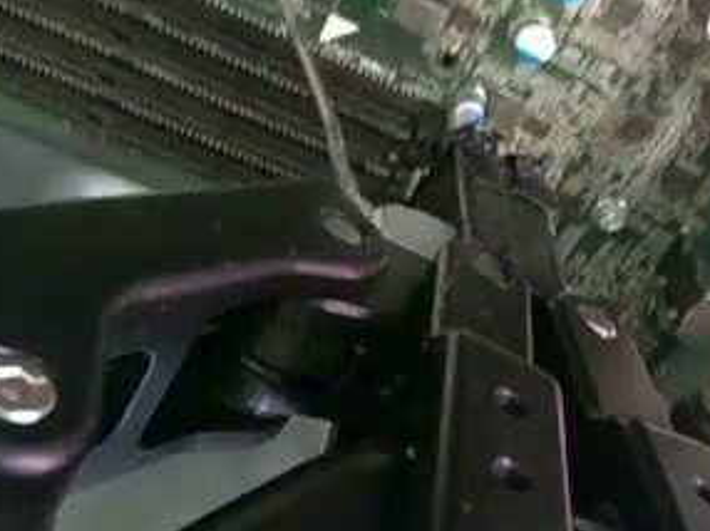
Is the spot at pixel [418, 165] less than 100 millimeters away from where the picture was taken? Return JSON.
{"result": false}
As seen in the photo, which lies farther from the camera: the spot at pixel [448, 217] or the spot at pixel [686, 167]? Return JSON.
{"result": "spot at pixel [686, 167]"}
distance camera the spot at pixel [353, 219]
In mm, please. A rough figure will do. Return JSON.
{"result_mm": 114}
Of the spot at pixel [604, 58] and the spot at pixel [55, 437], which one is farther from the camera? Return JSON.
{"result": "spot at pixel [604, 58]"}
